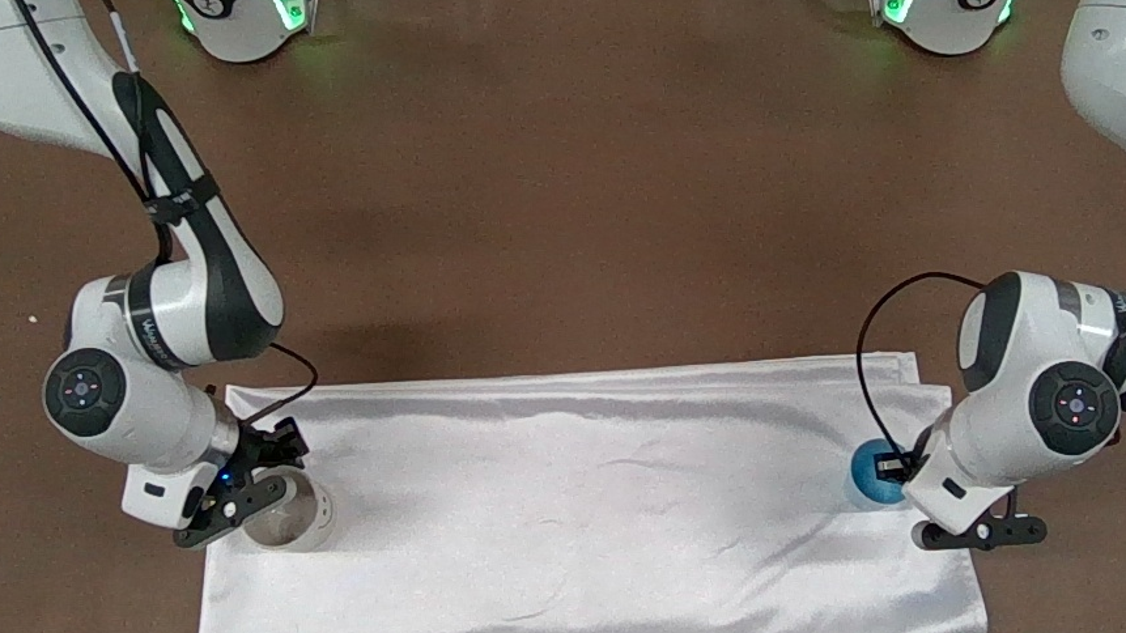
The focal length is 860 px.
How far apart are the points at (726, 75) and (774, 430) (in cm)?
52.9
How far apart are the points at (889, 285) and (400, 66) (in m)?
0.761
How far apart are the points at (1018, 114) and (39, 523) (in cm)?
139.8
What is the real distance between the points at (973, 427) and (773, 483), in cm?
35.7
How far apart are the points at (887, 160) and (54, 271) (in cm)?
115.0
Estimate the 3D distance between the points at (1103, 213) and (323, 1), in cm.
116.1
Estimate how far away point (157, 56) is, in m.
1.284
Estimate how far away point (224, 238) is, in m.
0.733
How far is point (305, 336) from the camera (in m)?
1.133
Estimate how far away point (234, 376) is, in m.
1.107
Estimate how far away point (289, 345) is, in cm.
112.8
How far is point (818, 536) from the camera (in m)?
1.019
